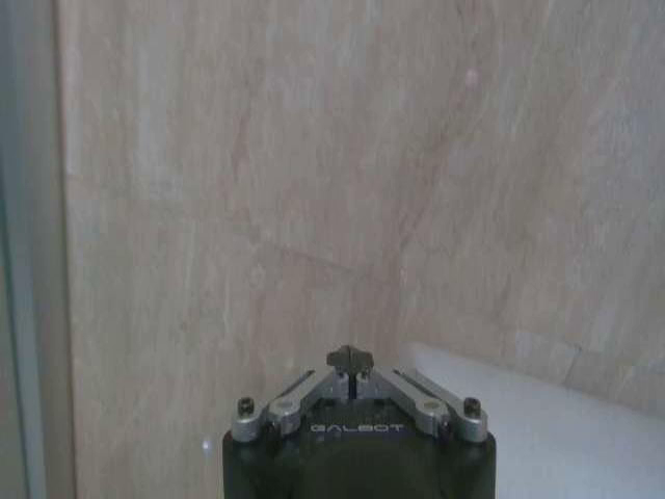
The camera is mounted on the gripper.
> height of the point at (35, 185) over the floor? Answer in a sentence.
Measured up from the floor, the point at (35, 185) is at 1.5 centimetres.
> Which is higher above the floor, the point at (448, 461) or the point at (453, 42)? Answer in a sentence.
Of the point at (448, 461) and the point at (453, 42), the point at (448, 461) is higher.
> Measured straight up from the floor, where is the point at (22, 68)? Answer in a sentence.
Measured up from the floor, the point at (22, 68) is at 2.2 centimetres.
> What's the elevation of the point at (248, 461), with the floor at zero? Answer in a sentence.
Measured up from the floor, the point at (248, 461) is at 24.8 centimetres.
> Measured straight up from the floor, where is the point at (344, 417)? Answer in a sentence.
Measured up from the floor, the point at (344, 417) is at 22.7 centimetres.
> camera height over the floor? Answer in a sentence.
The camera is 34.3 centimetres above the floor.
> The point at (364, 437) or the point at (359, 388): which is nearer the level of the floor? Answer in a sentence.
The one that's lower is the point at (359, 388).
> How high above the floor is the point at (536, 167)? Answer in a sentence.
Relative to the floor, the height of the point at (536, 167) is 0.0 centimetres.
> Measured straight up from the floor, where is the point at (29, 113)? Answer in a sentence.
Relative to the floor, the height of the point at (29, 113) is 1.8 centimetres.
